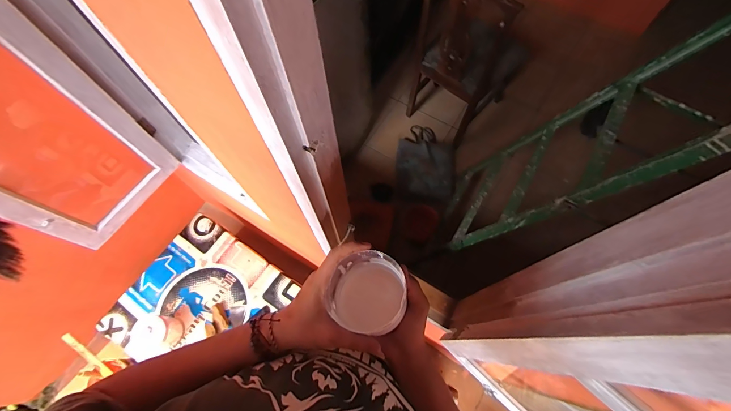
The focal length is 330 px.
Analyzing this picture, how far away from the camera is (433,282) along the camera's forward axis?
1693 millimetres

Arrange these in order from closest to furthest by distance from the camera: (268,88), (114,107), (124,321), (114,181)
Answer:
(268,88) < (114,107) < (124,321) < (114,181)

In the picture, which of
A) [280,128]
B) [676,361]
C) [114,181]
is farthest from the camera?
[114,181]

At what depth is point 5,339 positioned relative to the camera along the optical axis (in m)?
1.348

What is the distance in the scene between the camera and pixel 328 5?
116.1cm

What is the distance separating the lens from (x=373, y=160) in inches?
78.95

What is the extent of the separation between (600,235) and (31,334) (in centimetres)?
202.0

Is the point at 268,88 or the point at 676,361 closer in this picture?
the point at 676,361

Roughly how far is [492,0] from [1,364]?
2.408 metres

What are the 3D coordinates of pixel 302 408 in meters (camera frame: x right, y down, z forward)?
(-0.056, 0.179, 0.294)

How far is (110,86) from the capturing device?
932 mm

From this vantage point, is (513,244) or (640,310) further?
(513,244)

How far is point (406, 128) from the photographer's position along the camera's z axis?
2.079 metres

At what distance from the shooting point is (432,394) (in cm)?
42.5

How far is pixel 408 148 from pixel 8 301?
1.904m

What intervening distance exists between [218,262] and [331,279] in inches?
49.15

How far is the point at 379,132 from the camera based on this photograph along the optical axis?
2157 mm

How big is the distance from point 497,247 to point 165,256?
1.463 meters

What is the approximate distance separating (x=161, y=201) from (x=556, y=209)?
1.880m

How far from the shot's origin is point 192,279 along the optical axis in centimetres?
144.1

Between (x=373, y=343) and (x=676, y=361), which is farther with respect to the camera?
(x=373, y=343)

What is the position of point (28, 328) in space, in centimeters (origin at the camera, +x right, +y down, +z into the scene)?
(-139.5, 50.9, 138.2)

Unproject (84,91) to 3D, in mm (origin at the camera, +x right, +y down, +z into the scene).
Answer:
(-719, -292, 856)
